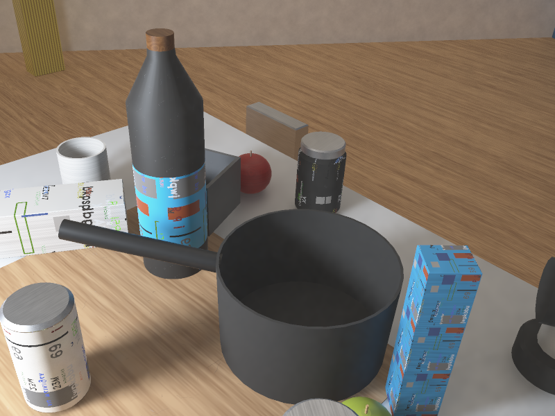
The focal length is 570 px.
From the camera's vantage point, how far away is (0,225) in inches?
29.13

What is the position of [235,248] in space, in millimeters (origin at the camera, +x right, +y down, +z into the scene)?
(-49, 47, 663)

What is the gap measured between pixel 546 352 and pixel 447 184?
5.465 ft

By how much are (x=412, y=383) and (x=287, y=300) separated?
21.0cm

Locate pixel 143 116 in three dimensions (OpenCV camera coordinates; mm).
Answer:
(-147, -100, 623)

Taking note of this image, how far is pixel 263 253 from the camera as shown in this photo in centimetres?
70.8

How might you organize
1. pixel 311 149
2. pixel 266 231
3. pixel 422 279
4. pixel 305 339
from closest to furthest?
pixel 422 279 < pixel 305 339 < pixel 266 231 < pixel 311 149

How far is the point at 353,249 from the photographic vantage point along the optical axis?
695mm

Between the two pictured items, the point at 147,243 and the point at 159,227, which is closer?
the point at 147,243

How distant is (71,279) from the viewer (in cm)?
74.0

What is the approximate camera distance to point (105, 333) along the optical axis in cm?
66.5

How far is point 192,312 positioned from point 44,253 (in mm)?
239

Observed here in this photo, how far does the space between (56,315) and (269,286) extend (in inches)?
11.52

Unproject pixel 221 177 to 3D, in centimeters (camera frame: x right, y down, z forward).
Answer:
(-8.0, -4.3, 81.7)

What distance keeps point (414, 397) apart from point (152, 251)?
30.7 cm

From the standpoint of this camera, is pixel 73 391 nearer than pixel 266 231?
Yes

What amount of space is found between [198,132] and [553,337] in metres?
0.451

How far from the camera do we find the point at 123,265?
767mm

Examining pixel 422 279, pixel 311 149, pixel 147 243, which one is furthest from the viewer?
pixel 311 149

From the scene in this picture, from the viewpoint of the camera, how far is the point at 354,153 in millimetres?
2411

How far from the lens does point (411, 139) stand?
254.4cm

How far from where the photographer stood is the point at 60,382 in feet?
1.803
